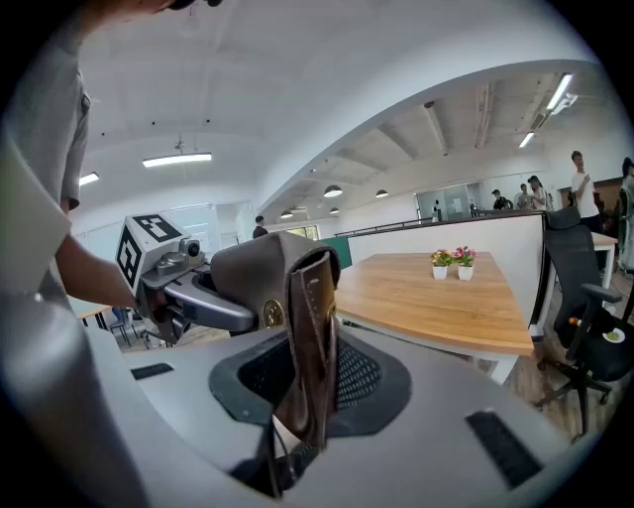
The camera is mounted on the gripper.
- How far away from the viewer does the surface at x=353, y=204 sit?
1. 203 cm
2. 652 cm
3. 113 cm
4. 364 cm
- 2
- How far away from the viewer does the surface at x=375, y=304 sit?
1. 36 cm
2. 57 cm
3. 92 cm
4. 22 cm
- 2
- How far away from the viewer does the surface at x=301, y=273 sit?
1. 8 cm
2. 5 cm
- 1
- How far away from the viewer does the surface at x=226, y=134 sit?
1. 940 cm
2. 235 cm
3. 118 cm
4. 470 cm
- 2
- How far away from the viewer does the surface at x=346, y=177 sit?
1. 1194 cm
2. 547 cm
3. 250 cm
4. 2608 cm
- 2
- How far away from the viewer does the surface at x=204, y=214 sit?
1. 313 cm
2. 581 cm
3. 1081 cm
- 1
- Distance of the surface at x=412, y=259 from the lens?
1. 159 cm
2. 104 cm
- 2
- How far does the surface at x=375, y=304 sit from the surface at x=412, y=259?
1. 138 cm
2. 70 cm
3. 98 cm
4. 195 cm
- 2
